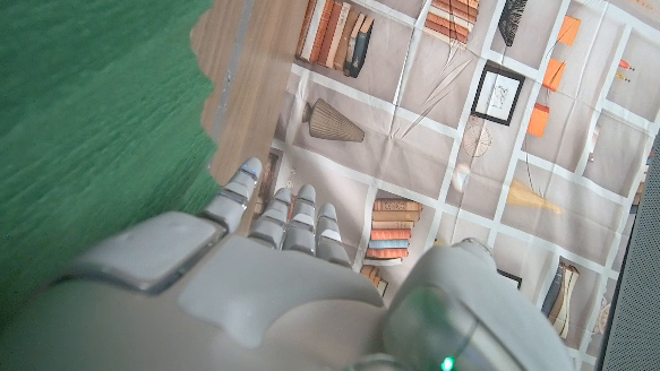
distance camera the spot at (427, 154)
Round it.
54 centimeters.
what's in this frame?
A grey robot hand is in front of a creased backdrop printed with shelves of books and ornaments, with a green surface and a strip of wood-look material to the left.
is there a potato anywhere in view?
No, there's no potato in view.
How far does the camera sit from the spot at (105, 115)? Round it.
12 centimeters.
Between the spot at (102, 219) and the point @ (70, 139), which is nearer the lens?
The point @ (70, 139).
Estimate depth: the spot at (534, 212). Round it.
56 centimeters.
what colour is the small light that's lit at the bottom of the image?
It's green.
